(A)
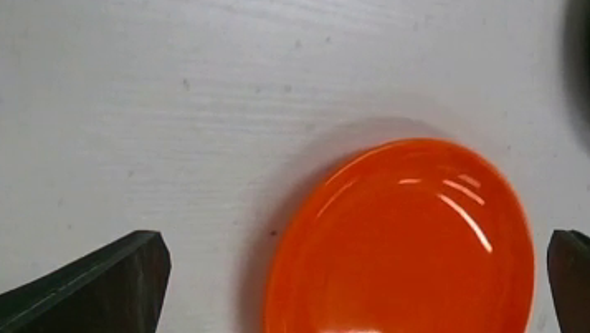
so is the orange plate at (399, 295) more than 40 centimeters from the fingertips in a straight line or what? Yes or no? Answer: no
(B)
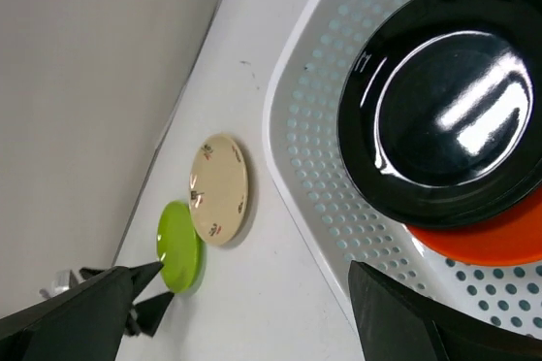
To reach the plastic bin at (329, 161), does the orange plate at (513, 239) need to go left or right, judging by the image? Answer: left
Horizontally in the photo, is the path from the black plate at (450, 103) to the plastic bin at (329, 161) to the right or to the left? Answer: left
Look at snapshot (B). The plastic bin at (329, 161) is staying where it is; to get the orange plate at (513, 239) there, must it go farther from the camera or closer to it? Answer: farther
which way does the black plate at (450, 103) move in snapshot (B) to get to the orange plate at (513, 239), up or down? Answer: down
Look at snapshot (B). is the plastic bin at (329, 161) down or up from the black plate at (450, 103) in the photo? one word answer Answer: down
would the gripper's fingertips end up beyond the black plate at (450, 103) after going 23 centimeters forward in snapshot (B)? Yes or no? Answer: yes
